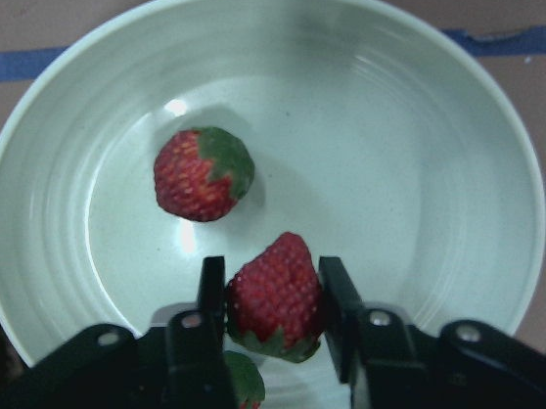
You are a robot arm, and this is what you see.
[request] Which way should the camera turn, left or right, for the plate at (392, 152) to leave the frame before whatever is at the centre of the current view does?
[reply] left
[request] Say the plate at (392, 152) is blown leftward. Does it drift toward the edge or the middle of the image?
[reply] the middle
